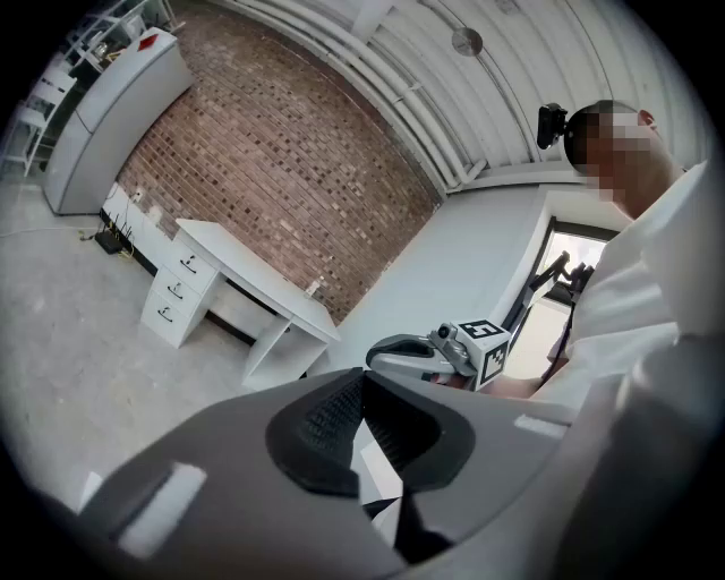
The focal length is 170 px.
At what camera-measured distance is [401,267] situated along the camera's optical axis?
162.6cm

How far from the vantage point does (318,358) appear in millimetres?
1628

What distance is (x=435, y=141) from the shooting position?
1244 mm

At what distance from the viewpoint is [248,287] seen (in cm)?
84.1

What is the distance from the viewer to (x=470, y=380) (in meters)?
0.167

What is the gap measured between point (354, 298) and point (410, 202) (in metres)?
1.174

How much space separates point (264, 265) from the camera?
1234 mm

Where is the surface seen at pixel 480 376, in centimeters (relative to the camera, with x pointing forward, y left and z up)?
(16.6, -14.1, -10.5)

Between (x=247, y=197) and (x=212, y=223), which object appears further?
(x=247, y=197)

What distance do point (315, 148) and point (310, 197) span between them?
43.9cm

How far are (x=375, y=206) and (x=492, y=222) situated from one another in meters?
1.042

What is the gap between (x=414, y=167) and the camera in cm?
155.2

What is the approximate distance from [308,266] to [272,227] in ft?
1.495

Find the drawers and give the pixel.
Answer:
(176, 297)

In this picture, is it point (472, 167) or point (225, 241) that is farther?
point (472, 167)

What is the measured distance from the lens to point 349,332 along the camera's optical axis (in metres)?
1.572

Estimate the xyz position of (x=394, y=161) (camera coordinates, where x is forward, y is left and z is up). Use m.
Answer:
(1.463, -0.325, 1.267)

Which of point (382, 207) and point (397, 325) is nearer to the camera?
point (397, 325)
